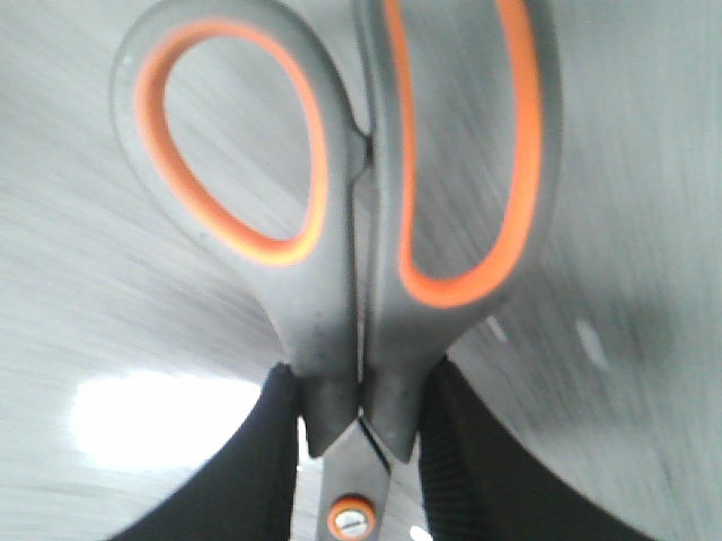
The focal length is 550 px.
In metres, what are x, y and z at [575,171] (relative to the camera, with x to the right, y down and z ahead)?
(0.063, -0.025, 0.161)

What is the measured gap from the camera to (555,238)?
0.534 ft

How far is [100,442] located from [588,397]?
0.150 meters

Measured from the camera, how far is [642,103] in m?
0.158

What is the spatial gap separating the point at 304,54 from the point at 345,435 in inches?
2.78

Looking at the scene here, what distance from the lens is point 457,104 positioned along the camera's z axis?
16.0 centimetres

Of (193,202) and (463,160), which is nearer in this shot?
(193,202)

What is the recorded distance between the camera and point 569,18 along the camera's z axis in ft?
0.508

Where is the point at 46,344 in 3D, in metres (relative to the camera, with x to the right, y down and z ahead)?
(-0.095, 0.027, 0.172)

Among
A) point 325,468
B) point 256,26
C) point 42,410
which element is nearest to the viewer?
point 256,26

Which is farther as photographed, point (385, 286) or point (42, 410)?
point (42, 410)

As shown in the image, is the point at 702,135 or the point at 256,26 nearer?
the point at 256,26

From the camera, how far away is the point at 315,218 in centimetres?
9.2

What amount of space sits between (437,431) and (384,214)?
0.122ft

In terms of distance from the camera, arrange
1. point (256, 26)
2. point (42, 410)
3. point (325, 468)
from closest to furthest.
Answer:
point (256, 26), point (325, 468), point (42, 410)

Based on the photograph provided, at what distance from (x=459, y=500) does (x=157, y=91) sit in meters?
0.074

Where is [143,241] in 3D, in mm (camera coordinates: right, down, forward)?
(-64, -5, 167)

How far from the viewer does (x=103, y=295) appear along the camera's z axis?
16.9 centimetres

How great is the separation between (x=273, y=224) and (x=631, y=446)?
126 millimetres

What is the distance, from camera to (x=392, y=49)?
83mm

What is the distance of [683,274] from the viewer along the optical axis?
16.2 centimetres

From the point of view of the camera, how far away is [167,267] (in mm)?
168

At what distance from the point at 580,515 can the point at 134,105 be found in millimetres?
80
